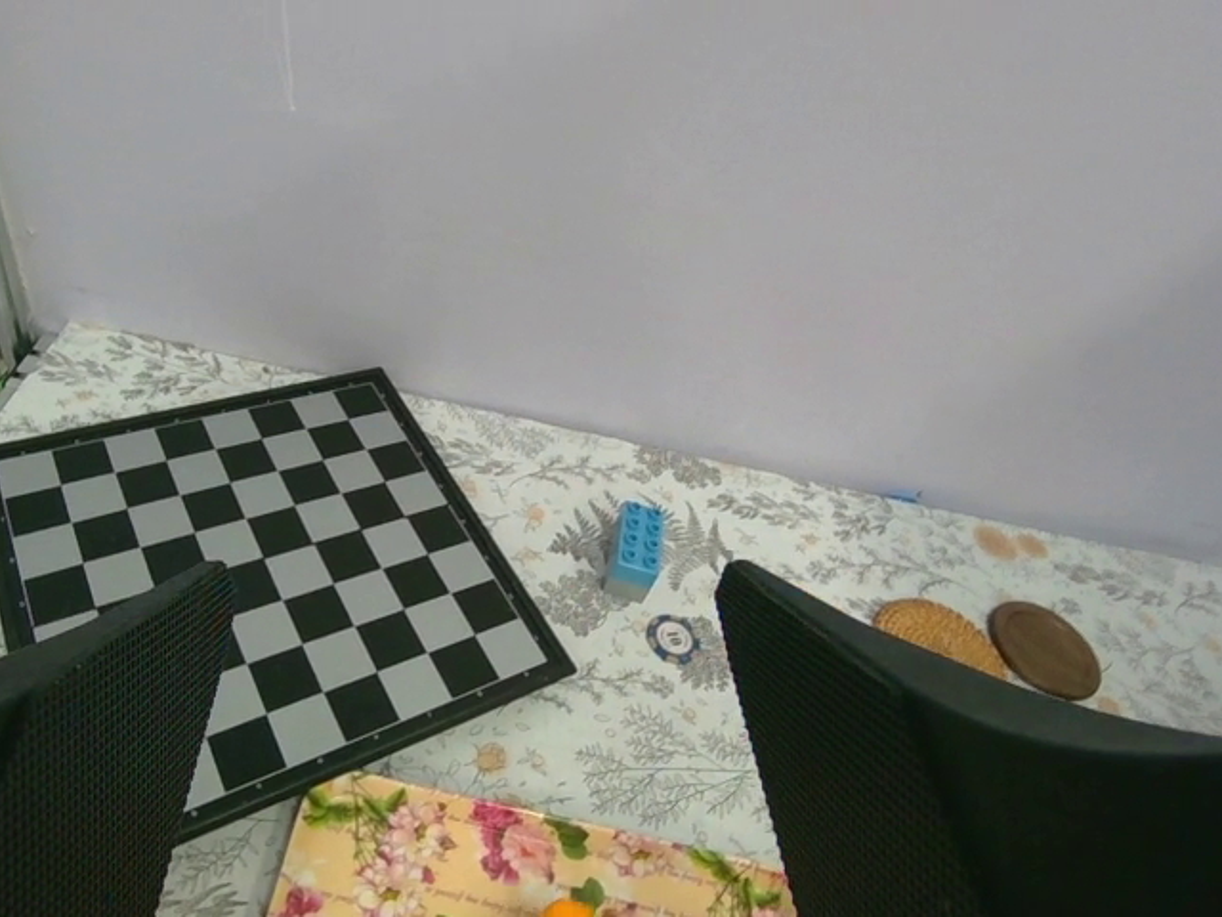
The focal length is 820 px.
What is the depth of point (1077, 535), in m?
0.779
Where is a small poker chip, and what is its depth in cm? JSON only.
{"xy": [671, 637], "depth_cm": 60.0}
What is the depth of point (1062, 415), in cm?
68.3
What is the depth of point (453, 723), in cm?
50.1
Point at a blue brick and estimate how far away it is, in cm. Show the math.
Pixel: (634, 543)
Endpoints: (628, 598), (647, 502)
Apparent span = √((647 - 628)² + (598 - 502)²) = 98 px
Real span ≈ 7.5 cm
Depth = focal length × real span / apparent span = 820 × 7.5 / 98 = 62.8 cm
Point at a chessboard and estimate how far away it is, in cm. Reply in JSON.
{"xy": [251, 535], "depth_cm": 56.2}
